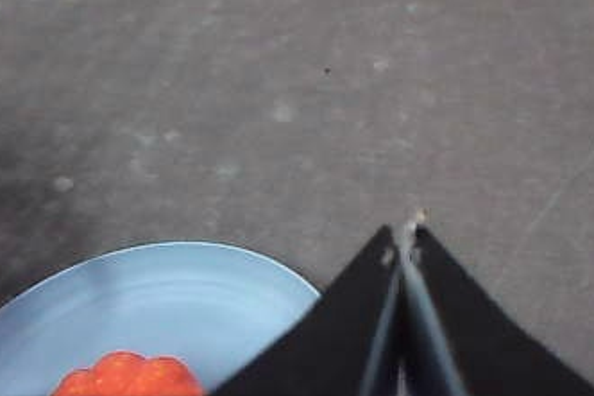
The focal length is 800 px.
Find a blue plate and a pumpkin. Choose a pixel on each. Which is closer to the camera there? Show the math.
Blue plate: at (158, 310), depth ≈ 42.3 cm
Pumpkin: at (124, 378), depth ≈ 33.3 cm
Depths: 33.3 < 42.3
Closer: pumpkin
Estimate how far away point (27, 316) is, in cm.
40.3
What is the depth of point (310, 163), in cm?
51.4
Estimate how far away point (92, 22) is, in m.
0.642
